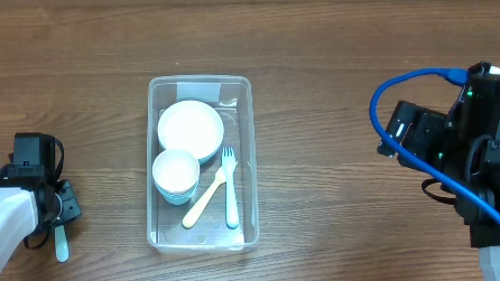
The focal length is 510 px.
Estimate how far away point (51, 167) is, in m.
0.747
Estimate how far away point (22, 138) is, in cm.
72.3
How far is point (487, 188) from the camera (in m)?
0.427
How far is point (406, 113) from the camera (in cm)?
59.5
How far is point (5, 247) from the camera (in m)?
0.547
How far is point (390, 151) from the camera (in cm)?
62.0
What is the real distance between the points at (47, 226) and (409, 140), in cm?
55.0
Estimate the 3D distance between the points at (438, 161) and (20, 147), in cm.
53.2
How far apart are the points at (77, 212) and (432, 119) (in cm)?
53.6
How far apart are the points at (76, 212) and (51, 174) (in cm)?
10.9
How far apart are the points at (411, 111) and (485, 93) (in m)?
0.133
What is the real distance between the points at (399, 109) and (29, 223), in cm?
46.0
